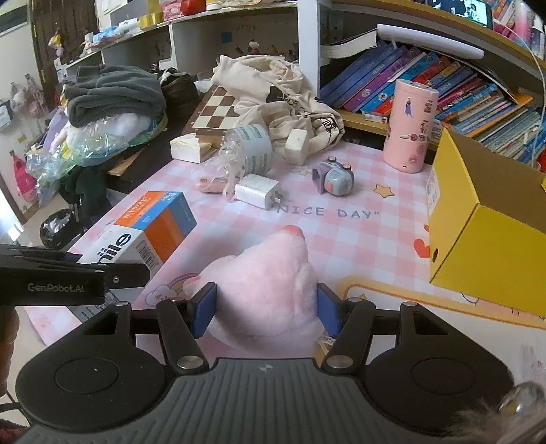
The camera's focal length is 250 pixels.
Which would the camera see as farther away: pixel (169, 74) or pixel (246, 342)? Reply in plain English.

The farther one is pixel (169, 74).

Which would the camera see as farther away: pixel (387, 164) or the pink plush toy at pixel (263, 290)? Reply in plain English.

The farther one is pixel (387, 164).

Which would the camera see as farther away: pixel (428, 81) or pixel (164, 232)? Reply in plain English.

The farther one is pixel (428, 81).

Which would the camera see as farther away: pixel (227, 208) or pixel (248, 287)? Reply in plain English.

The farther one is pixel (227, 208).

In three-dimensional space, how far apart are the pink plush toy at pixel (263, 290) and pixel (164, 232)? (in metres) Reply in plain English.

Straight line: 0.127m.

